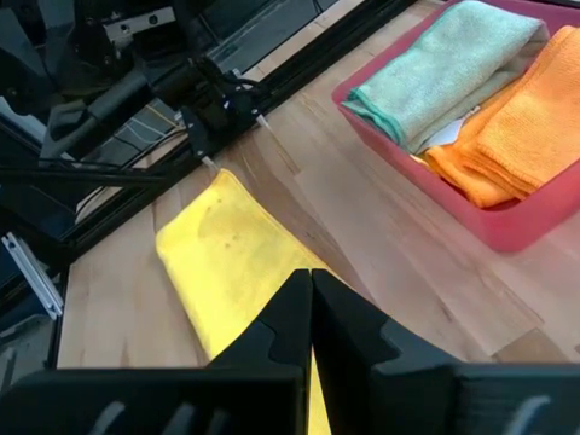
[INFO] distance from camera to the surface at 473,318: 0.292 meters
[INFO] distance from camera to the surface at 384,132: 0.373 meters
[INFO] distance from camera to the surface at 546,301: 0.275 meters
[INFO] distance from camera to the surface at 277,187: 0.497 meters
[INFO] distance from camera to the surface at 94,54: 0.242 meters
